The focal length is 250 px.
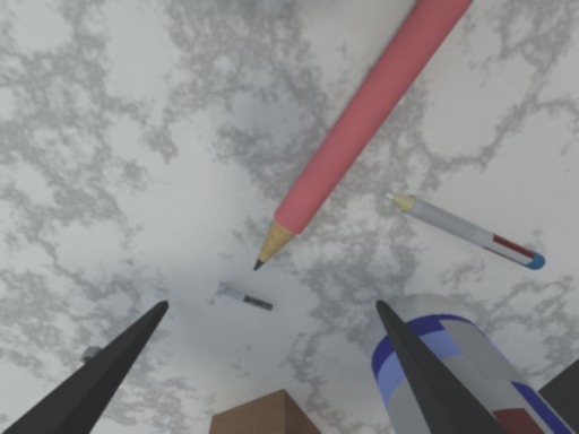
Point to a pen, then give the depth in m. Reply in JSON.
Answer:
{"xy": [467, 231], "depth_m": 0.111}

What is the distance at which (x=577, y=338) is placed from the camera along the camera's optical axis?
0.154m

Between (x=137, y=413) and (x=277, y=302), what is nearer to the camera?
(x=277, y=302)

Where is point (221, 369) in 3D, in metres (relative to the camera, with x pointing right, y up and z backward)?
(-0.042, -0.092, -0.151)

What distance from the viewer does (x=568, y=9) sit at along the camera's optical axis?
0.087m

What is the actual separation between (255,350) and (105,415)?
115mm

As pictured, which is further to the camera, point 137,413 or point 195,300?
point 137,413

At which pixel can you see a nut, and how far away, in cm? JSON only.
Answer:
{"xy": [89, 354], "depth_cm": 13.5}

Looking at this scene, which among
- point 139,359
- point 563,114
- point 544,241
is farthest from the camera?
point 139,359

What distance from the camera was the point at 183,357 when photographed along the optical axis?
0.479ft

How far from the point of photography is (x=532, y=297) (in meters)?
0.139

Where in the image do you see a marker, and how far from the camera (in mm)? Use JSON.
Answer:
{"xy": [363, 116], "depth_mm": 85}

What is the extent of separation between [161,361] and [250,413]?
6.5 centimetres

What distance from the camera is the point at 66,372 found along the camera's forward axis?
0.146 meters

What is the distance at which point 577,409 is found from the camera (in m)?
0.349

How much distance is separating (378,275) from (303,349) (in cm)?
6.4

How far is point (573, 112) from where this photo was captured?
0.101 metres

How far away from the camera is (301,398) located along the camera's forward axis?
0.166m

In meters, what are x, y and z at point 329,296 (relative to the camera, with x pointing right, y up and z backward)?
(0.021, -0.043, -0.133)

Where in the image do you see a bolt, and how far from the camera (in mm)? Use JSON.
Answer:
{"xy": [241, 297], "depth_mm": 124}

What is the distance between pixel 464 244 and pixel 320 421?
15.6 cm
